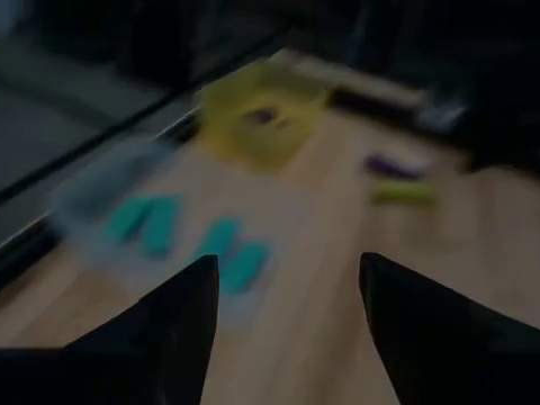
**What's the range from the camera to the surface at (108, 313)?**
28.8 centimeters

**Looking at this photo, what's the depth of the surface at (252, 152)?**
46.6 centimeters

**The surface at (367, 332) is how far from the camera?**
31.7 centimeters

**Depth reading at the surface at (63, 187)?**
29.7 centimeters

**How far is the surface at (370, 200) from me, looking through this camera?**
46.0 centimeters

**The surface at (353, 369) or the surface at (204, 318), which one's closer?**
the surface at (204, 318)

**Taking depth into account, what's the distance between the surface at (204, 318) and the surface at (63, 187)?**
26.7 centimeters

